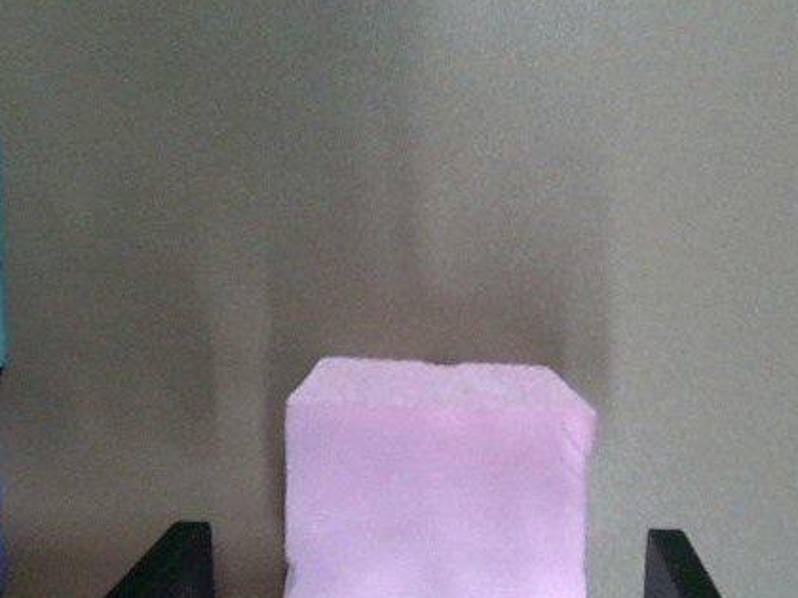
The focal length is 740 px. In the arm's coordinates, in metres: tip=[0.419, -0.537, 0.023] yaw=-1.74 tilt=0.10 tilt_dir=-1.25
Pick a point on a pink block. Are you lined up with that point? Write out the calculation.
Pink block: pixel (434, 566)
Where the gripper would land: (430, 567)
Offset right in the picture: about 0.001 m
Offset up in the picture: about 0.013 m
Picture right, in the arm's axes = (cos(yaw), sin(yaw)) = (cos(-1.74), sin(-1.74)) = (-0.168, -0.986)
Picture up, in the arm's axes = (-sin(yaw), cos(yaw)) = (0.986, -0.168)
Move = offset right * picture right + offset up * picture up = 0.001 * (-0.168, -0.986) + 0.013 * (0.986, -0.168) = (0.013, -0.003) m
Target = tip + move = (0.419, -0.537) + (0.013, -0.003) = (0.432, -0.540) m
Length of the move = sqrt(0.013^2 + (-0.003)^2) = 0.013 m
Lined up (within 0.02 m)? 0.013 < 0.02, so yes
